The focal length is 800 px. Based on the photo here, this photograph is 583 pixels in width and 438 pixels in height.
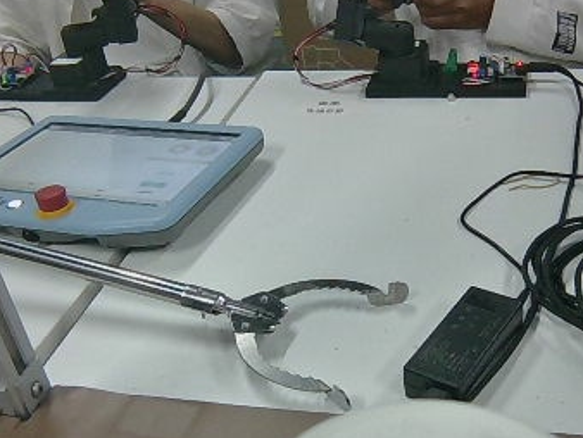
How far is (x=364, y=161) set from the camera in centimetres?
85.8

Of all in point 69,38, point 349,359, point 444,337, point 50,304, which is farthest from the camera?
point 69,38

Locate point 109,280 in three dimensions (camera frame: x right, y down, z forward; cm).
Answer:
(-15.0, 5.1, 67.8)

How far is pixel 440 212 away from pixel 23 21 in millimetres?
1036

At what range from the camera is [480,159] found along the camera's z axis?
2.720ft

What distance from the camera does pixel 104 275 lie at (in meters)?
0.68

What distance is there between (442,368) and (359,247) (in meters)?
0.21

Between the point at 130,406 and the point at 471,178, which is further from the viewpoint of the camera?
the point at 471,178

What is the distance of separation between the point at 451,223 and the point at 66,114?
56.2 cm

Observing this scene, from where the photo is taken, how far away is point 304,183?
835 mm

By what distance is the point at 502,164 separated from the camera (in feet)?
2.67

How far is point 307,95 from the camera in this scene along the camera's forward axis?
3.349 ft

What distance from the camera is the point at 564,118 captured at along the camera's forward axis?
88.0 centimetres

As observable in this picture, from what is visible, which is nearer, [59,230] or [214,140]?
[59,230]

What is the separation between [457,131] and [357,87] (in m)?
0.19

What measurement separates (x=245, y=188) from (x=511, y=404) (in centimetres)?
39.7

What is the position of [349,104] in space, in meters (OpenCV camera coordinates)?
(0.071, -0.140, 0.985)

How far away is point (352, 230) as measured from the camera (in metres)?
0.75

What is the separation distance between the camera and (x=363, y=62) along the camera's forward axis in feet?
3.60

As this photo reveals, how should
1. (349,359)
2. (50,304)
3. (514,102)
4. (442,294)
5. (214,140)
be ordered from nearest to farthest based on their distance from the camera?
1. (349,359)
2. (442,294)
3. (50,304)
4. (214,140)
5. (514,102)

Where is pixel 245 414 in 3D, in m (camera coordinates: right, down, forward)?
(-0.026, 0.114, 0.462)

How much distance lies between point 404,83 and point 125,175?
1.184 ft

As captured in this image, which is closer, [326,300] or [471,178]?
[326,300]
